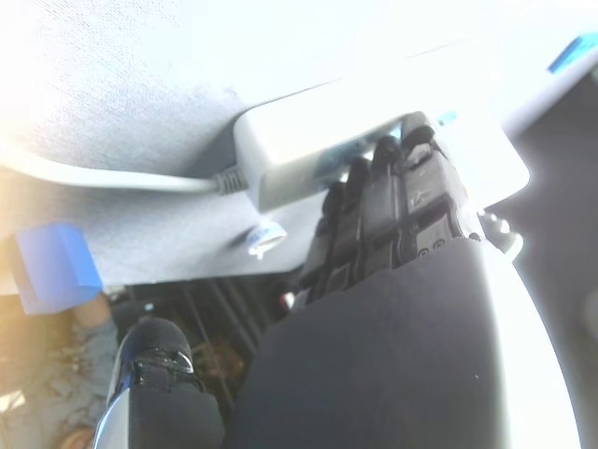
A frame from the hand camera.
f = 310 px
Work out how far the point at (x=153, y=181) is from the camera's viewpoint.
14.8cm
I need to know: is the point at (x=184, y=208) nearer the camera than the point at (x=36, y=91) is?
No
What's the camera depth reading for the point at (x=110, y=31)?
8.9cm
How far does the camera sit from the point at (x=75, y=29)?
8.4cm
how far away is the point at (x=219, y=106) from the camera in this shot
14.2cm
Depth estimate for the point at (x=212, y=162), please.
18.0cm
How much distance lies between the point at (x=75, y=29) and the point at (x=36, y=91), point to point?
2.5cm
